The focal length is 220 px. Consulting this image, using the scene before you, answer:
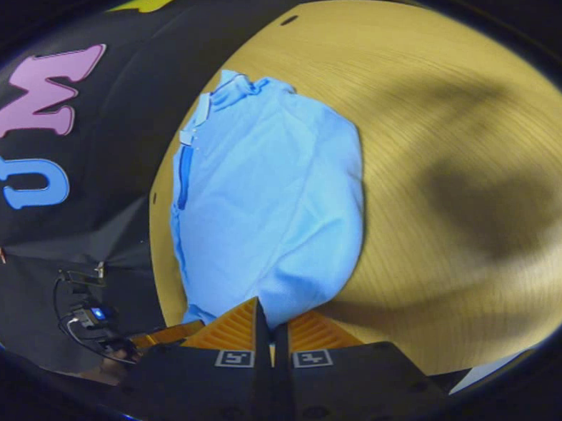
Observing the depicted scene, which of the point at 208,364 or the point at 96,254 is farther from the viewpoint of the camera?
the point at 96,254

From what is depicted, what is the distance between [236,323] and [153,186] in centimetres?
88.1

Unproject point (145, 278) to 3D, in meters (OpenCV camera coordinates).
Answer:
(-0.678, 0.382, 0.870)

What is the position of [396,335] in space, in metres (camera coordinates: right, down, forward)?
(0.077, 0.090, 0.099)

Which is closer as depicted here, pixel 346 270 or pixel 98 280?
pixel 346 270

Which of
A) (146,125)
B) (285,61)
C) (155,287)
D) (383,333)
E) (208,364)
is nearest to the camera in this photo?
(208,364)

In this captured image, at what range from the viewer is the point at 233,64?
15.62 inches

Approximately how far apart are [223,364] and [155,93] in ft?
2.192

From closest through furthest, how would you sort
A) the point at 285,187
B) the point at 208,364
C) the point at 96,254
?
the point at 208,364 < the point at 285,187 < the point at 96,254

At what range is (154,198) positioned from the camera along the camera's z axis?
750mm

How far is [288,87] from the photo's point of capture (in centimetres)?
21.0

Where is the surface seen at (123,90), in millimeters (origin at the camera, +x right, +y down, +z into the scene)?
(-408, -380, 347)

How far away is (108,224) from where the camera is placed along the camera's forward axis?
703mm

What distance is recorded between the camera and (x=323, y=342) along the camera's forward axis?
0.258 ft

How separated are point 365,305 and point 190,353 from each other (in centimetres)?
11.3

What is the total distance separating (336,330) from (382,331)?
4.9 cm

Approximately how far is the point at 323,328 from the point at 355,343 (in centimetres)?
2.2

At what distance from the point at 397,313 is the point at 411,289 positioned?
0.020 meters

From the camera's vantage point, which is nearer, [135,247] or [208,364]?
[208,364]

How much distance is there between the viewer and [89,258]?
2.103 feet

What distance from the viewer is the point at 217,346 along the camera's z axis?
0.239 feet

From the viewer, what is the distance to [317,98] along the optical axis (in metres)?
0.185

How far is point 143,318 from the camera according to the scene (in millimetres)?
885
